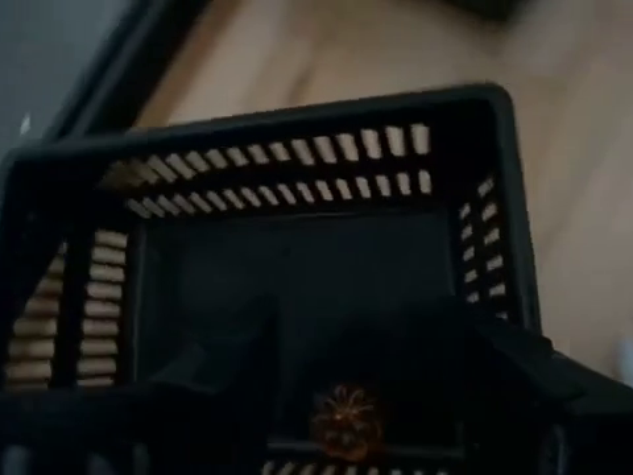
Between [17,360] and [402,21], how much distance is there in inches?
7.28

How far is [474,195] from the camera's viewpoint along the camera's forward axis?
0.132m

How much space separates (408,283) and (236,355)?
88 millimetres

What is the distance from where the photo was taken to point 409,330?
14.4 cm

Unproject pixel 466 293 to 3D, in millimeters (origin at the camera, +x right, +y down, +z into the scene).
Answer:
(49, 18, 138)

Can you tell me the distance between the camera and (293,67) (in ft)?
0.594

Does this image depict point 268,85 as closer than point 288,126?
No

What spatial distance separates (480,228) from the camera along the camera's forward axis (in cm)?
12.6

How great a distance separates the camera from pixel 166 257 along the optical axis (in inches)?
6.84

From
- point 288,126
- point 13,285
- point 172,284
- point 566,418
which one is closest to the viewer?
point 566,418

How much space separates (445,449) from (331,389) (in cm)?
4.1

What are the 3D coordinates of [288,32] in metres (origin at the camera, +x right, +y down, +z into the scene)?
(-0.012, -0.089, 0.186)

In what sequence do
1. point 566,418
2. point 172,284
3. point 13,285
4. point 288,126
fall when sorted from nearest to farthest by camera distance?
point 566,418, point 288,126, point 13,285, point 172,284

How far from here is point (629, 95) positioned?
141mm

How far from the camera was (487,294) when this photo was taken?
11.9 centimetres

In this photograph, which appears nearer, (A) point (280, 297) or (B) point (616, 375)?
(B) point (616, 375)

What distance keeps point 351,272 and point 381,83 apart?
7.6 cm

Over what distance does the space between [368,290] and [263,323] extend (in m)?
0.072

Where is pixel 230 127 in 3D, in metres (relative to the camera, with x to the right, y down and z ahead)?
(-0.024, -0.030, 0.119)

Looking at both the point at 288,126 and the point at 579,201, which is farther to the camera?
the point at 579,201

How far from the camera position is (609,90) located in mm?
143

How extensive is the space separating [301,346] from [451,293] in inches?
2.21

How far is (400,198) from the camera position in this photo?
146 millimetres
